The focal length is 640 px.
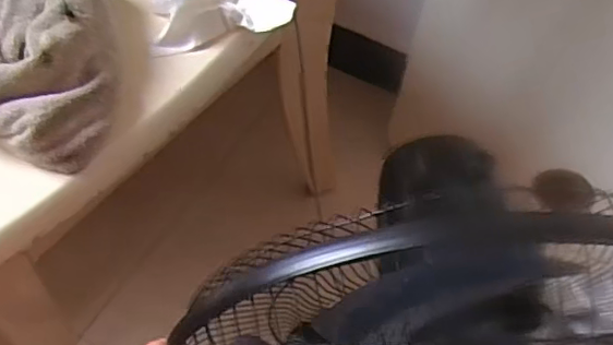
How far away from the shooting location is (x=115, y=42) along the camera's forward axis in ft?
1.65

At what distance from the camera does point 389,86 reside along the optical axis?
1058 millimetres

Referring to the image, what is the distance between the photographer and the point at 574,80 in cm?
75.6

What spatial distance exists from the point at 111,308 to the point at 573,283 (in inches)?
25.52

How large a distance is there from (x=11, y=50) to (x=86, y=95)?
64 mm

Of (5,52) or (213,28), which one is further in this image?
(213,28)

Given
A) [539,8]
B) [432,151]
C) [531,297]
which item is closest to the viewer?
[531,297]

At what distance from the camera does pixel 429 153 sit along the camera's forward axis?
520mm

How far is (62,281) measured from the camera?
2.635ft

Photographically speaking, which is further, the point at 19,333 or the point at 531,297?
the point at 19,333

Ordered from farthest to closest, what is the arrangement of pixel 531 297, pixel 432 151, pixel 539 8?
pixel 539 8
pixel 432 151
pixel 531 297

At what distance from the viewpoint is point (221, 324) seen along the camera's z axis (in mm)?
467

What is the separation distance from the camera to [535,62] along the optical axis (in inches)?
30.71

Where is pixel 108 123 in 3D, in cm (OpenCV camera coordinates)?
(-14.5, -3.6, 46.5)

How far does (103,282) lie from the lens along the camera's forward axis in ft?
2.83

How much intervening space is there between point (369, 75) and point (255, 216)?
1.005 ft

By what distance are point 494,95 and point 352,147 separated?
0.24 meters

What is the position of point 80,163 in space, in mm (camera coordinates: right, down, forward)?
(-160, -7, 452)

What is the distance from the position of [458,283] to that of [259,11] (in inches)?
10.96

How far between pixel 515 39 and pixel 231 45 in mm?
408

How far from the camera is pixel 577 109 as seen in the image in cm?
76.4

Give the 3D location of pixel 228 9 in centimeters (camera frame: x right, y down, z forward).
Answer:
(-6.6, -13.9, 53.9)

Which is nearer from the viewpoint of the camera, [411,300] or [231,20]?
[411,300]
